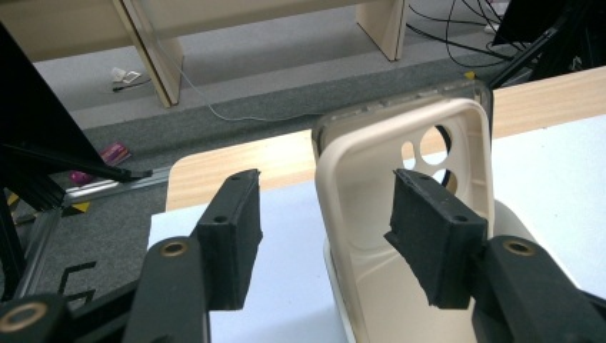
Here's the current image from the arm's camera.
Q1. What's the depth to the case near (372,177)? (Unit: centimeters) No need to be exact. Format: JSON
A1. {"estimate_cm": 11}

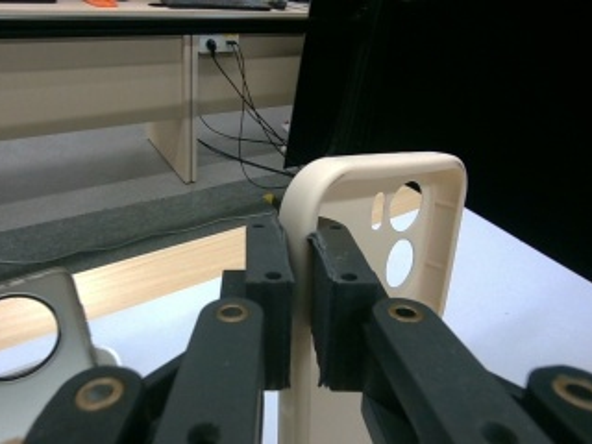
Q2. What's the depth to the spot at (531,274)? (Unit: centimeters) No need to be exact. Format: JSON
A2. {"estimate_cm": 56}

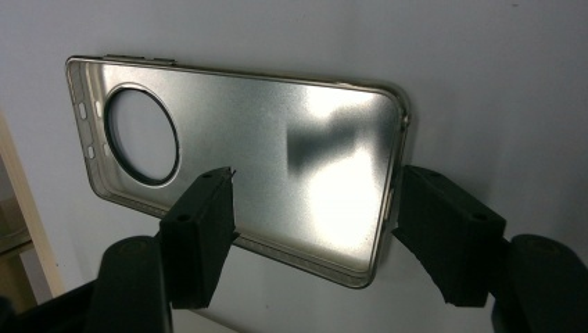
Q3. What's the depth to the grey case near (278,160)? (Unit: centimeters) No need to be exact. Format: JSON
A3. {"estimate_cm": 13}

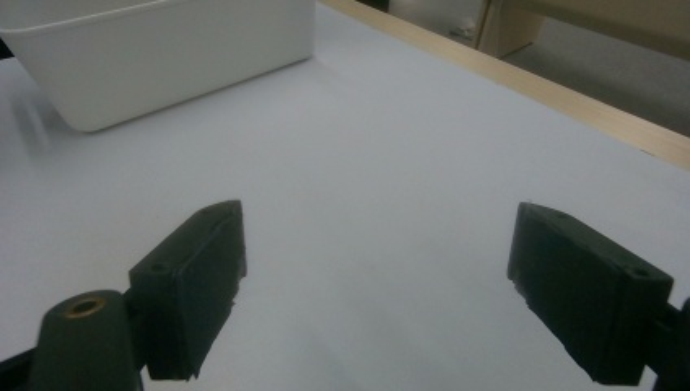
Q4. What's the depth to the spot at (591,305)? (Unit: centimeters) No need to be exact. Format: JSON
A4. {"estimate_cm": 7}

